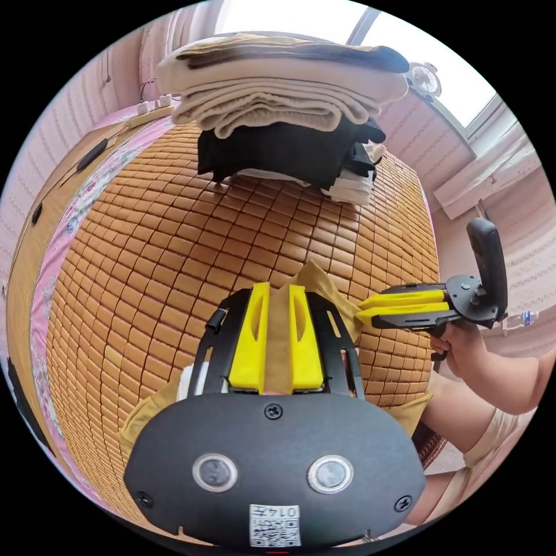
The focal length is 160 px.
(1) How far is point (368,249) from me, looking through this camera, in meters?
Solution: 0.312 meters
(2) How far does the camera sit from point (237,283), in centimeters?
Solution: 24.6 centimeters
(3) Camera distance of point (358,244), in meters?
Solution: 0.310 meters
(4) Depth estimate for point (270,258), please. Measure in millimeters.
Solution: 266 millimeters
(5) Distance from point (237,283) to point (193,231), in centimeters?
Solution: 12.2 centimeters
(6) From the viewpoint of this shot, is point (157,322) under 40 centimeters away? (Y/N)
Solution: Y
